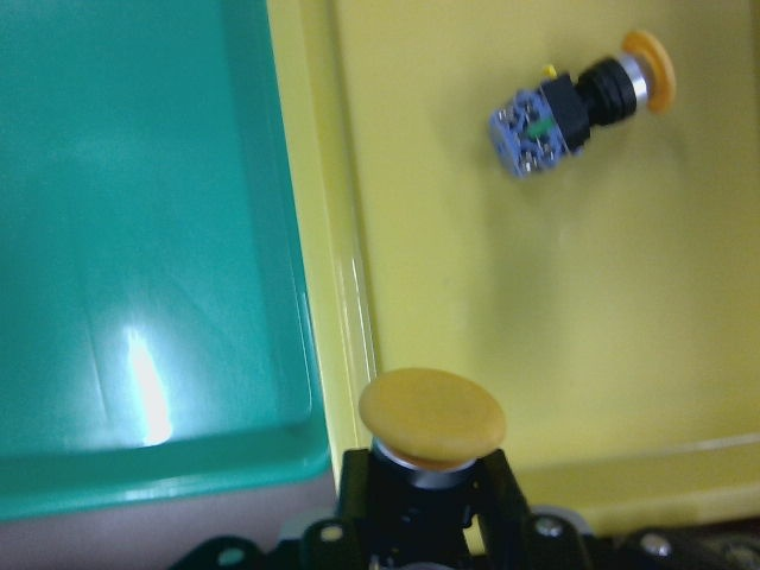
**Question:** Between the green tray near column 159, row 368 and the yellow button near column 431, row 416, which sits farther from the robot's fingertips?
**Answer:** green tray

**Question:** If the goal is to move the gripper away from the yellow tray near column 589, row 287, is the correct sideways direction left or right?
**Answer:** left

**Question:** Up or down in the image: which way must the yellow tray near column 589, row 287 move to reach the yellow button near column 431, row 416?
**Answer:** down

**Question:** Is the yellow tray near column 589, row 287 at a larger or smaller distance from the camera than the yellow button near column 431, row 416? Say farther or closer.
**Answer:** farther

